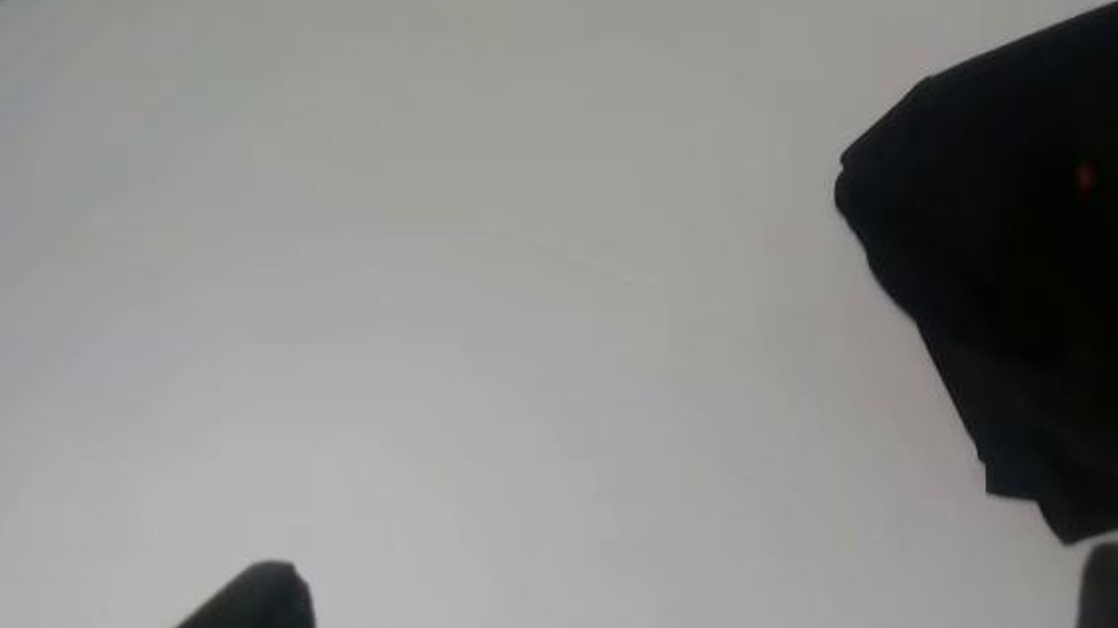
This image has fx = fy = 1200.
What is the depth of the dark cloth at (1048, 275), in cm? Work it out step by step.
Actual size ≈ 17.8 cm
Edges: (1048, 28), (1048, 520)
Apparent size = 520 − 28 = 492 px
Distance = focal length × actual size / apparent size = 1200 × 17.8 / 492 = 43.4 cm
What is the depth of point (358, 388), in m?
0.481
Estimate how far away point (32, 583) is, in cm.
49.2
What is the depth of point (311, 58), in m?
0.499
